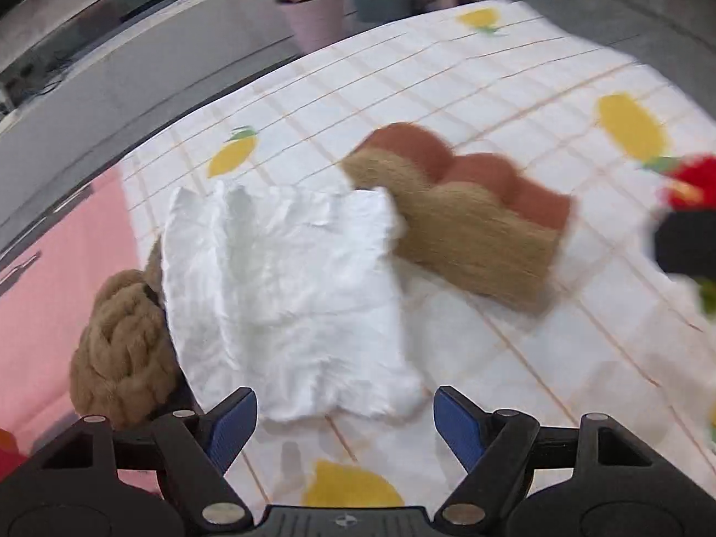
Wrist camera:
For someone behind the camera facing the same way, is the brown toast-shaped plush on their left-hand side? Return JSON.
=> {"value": "no"}
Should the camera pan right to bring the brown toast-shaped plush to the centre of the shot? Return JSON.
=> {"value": "yes"}
